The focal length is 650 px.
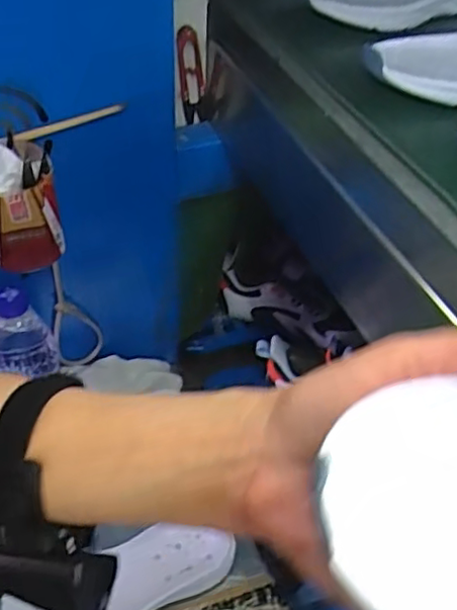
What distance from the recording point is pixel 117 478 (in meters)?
0.270

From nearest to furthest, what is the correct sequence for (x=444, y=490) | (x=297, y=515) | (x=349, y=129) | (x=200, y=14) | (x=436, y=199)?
(x=444, y=490) < (x=297, y=515) < (x=436, y=199) < (x=349, y=129) < (x=200, y=14)

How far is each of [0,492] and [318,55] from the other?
50.2cm

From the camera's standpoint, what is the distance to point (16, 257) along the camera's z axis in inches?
20.32

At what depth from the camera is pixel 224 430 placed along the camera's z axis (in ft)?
0.841

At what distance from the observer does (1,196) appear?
476 mm

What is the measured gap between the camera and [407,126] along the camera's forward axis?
528mm

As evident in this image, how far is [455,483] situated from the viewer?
198mm

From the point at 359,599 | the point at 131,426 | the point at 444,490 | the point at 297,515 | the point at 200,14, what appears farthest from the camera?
the point at 200,14

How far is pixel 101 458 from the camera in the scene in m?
0.274

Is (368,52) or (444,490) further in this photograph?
(368,52)

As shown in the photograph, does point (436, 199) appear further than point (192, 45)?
No

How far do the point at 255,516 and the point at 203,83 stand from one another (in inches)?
18.11

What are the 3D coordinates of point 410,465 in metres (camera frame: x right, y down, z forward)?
(0.054, 0.048, 0.196)

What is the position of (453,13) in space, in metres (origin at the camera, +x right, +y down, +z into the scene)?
(0.210, -0.273, 0.631)

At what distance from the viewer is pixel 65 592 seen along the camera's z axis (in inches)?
11.65

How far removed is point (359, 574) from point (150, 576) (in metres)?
0.467

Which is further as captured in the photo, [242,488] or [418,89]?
[418,89]

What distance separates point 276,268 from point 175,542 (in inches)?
14.75

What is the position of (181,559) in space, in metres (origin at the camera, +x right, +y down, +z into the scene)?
(-0.045, 0.242, 0.605)

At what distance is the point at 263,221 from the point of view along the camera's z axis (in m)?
0.760

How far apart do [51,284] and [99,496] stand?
0.410m

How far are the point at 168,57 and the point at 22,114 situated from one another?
13.9 cm
